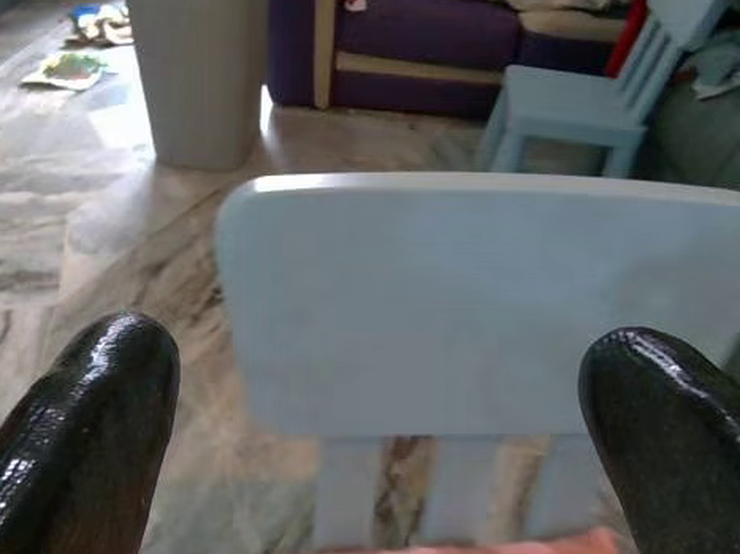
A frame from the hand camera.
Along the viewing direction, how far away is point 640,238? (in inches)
About 16.0 inches from the camera.
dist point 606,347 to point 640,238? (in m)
0.339 metres
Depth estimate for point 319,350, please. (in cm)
The camera is 41.2 centimetres from point 319,350.
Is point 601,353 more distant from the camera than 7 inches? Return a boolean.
false
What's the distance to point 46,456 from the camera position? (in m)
Roughly 0.063 metres from the viewpoint.
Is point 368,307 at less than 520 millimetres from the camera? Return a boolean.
true
